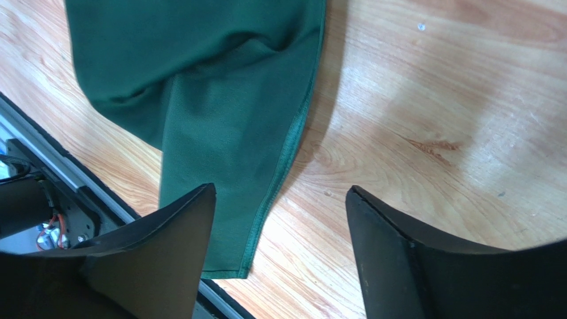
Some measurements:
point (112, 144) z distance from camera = 28.8 cm
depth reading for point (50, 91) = 32.2 cm
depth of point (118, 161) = 29.2 cm
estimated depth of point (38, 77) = 32.7 cm
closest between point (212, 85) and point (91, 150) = point (212, 85)
